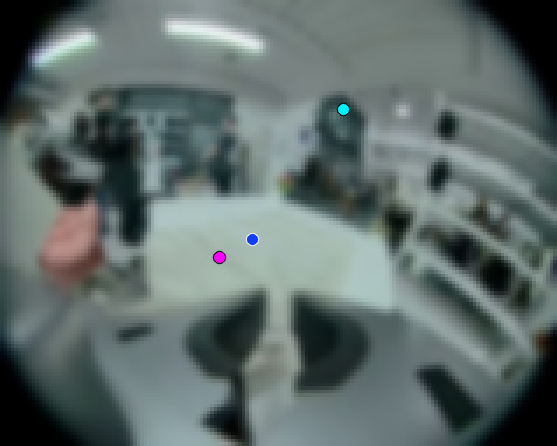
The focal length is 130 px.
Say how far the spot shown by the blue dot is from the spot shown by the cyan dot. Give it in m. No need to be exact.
roughly 6.6 metres

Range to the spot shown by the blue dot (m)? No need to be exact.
The camera is 0.3 metres from the spot shown by the blue dot.

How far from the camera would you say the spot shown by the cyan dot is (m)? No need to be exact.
It's roughly 4.0 metres from the lens.

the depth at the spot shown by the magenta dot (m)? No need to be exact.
It's 0.2 metres away.

